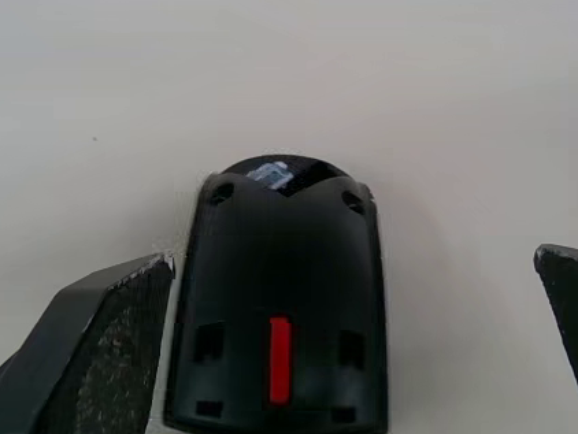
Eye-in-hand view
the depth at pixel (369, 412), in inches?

Estimated at 5.0 in.

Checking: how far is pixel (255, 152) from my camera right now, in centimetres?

It's about 21.8 cm away.

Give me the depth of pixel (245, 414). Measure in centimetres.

Its depth is about 12.3 cm.

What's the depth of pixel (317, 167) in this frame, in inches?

Close to 7.2 in.

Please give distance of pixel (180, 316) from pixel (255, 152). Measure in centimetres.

Around 9.0 cm, point to point.

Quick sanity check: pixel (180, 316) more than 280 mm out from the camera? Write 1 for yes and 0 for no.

0

